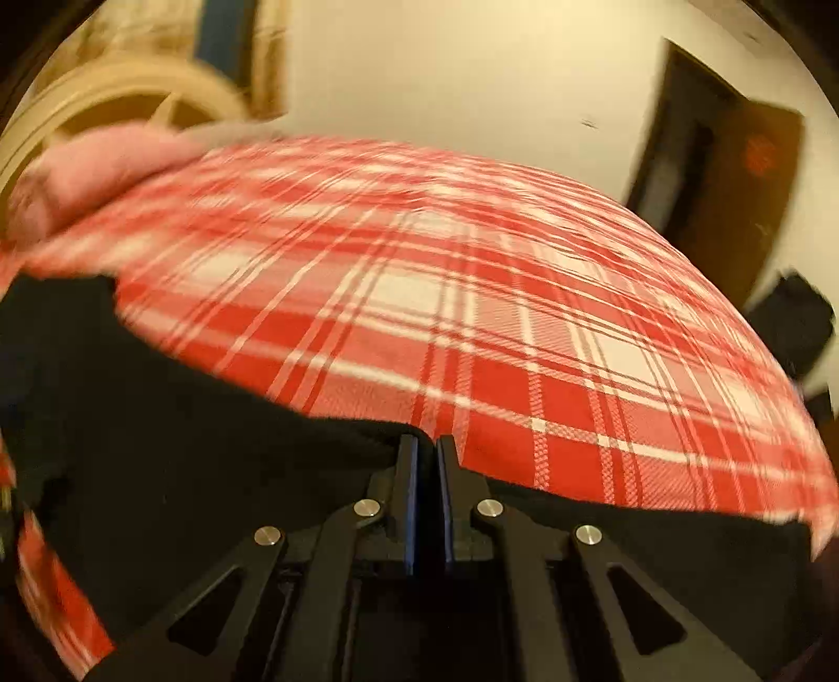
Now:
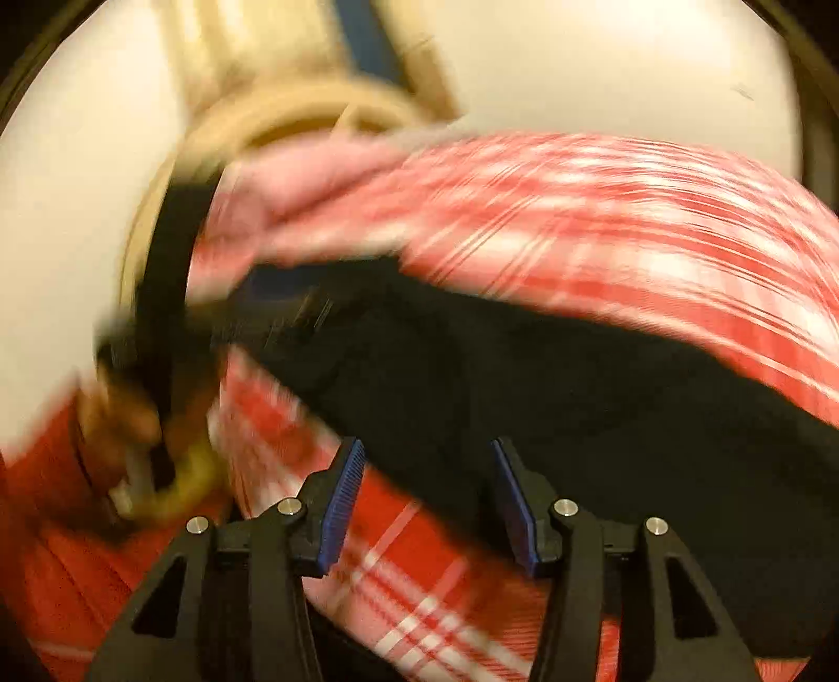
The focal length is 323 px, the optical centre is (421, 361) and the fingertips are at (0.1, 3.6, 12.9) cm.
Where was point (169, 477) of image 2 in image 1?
out of view
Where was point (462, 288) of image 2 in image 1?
[152, 324]
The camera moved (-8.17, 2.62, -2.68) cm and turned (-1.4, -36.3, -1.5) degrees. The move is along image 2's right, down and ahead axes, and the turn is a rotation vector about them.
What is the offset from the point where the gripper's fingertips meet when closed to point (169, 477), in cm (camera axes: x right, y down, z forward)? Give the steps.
Match in image 1: out of view, so can't triangulate
Depth: about 15.5 cm
Right of the camera: about -16.8 cm
Down from the camera: about 7.7 cm
From the fingertips = (right, down, depth) - fingertips = (-16.8, 7.7, 15.5) - (0.1, 3.6, 12.9) = (-16.9, 4.1, 2.6) cm
Between the fingers? no
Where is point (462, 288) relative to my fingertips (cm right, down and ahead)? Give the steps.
Match in image 1: (152, 324)
Lens distortion: too large to triangulate
Depth: about 26.0 cm
Right of the camera: about 3.4 cm
Down from the camera: about -6.0 cm
From the fingertips = (right, down, depth) - fingertips = (3.4, -6.0, 26.0) - (0.1, 3.6, 12.9) = (3.3, -9.6, 13.1) cm
Between the fingers? no
